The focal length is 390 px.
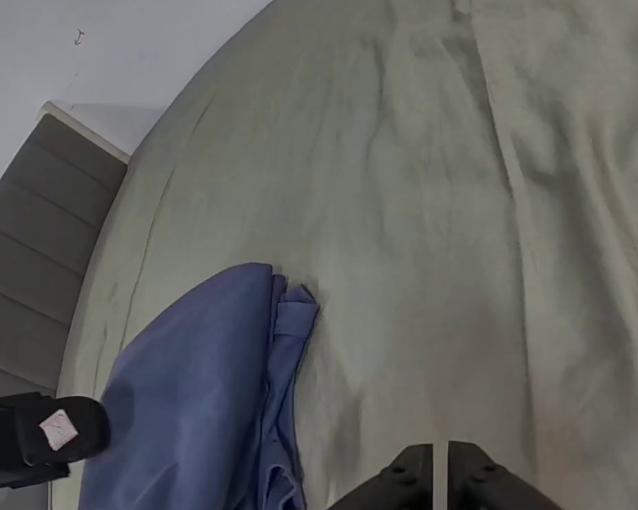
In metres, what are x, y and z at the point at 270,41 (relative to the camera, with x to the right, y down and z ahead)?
(-0.103, -0.361, 0.622)

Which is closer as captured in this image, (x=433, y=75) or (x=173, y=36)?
(x=433, y=75)

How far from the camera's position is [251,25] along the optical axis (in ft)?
2.92

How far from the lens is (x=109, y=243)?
801 mm

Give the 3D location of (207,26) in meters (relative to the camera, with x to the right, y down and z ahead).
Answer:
(-0.355, -0.640, 1.001)

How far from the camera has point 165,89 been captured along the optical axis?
1142 mm

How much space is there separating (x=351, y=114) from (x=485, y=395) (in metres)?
0.23

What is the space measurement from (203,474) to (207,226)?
25.7 cm

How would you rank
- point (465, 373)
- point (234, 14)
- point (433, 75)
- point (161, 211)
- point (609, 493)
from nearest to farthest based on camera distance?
point (609, 493)
point (465, 373)
point (433, 75)
point (161, 211)
point (234, 14)

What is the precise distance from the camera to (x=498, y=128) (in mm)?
184

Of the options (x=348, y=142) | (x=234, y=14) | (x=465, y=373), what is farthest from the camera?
(x=234, y=14)

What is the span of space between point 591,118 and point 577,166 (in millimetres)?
30

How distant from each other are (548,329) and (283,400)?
14.2 cm

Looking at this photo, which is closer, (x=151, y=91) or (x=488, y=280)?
(x=488, y=280)

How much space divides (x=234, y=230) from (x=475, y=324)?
0.24 m

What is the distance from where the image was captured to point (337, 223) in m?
0.24

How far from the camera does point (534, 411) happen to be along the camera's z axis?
115mm

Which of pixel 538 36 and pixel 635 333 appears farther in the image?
pixel 538 36

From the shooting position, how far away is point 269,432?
7.74 inches

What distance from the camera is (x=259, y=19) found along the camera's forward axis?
86.6 centimetres

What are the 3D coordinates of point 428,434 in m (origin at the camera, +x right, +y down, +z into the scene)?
(0.041, 0.072, 0.141)

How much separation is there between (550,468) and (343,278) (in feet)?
0.47

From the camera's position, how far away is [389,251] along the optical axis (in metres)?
0.20
